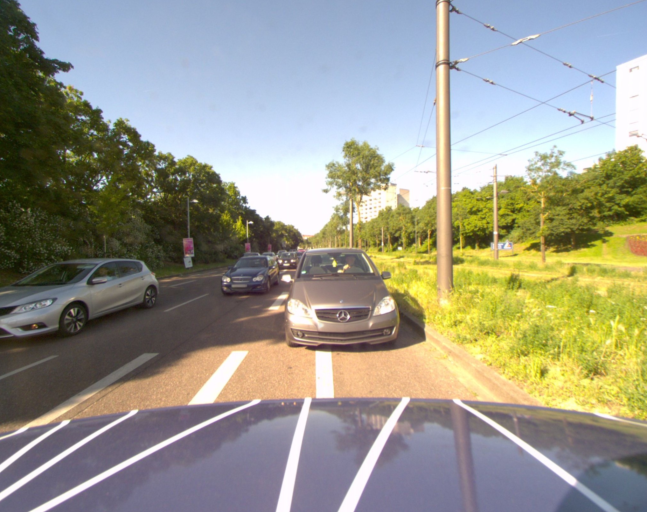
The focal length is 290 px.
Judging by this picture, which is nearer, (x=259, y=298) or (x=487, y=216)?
(x=259, y=298)

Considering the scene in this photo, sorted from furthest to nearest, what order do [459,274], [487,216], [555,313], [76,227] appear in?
[487,216]
[76,227]
[459,274]
[555,313]

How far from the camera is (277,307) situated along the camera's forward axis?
8.60 metres

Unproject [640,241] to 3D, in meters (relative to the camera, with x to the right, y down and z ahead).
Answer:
(34.03, -1.65, 33.30)

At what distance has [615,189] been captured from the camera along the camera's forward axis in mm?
37435

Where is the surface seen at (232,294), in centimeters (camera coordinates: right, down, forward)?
(-322, 135, 995)

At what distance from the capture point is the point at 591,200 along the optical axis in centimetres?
3328

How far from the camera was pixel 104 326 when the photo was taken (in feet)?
22.1

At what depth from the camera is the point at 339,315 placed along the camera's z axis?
4.15m

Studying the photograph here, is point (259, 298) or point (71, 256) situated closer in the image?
point (259, 298)

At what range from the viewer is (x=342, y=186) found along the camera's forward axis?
17.8 meters

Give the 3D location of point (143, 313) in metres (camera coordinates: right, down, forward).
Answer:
(-5.25, 1.66, 8.10)

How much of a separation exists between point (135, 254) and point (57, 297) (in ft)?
54.6

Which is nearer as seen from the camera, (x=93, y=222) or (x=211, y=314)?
(x=211, y=314)

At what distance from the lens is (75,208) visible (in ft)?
61.4

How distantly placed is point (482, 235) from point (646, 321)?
5081 centimetres

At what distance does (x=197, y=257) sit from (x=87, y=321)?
1027 inches

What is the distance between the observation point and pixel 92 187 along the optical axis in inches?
757

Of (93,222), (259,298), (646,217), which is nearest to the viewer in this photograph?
(259,298)

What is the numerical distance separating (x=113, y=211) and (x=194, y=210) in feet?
46.5

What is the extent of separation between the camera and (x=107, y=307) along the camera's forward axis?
21.2ft

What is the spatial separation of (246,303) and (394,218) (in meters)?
45.5

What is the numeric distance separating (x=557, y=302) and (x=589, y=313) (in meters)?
0.75
